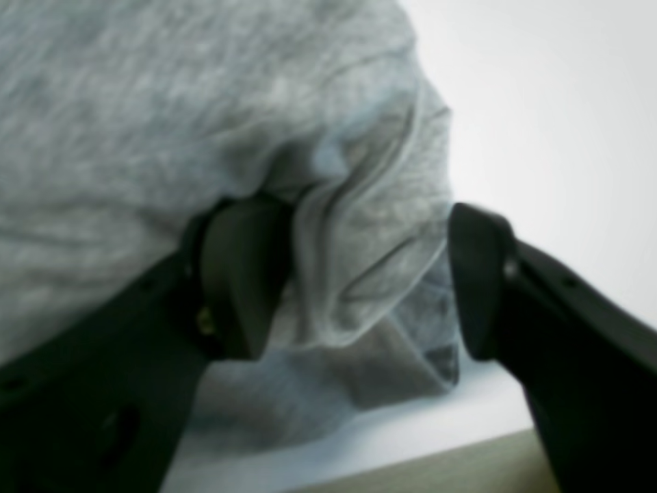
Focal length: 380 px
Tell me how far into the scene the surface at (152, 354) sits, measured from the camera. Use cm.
Around 7.5 cm.

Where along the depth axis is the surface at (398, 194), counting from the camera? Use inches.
4.3 in.

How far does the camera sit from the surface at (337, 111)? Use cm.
Close to 9.9 cm.

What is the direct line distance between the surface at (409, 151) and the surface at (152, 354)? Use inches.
Best guess: 3.1 in.

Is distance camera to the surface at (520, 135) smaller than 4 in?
No

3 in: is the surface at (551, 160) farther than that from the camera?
Yes

